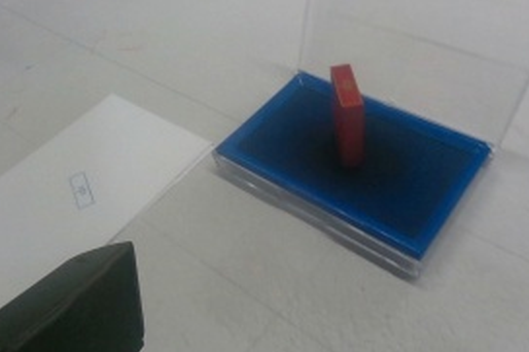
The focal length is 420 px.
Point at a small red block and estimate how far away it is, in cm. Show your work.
Location: (347, 113)
Opposite edges: (346, 64), (352, 165)
Apparent size = sqrt((352 - 346)^2 + (165 - 64)^2) = 101 px
Physical size: about 5.1 cm
Distance from the camera = focal length * physical size / apparent size = 420 * 5.1 / 101 = 21.2 cm
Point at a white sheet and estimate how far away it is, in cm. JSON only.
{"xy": [59, 197], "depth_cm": 25.9}
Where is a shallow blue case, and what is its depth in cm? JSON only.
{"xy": [405, 189], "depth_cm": 21.9}
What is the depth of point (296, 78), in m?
0.274
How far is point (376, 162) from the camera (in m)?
0.232
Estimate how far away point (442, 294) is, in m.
0.202
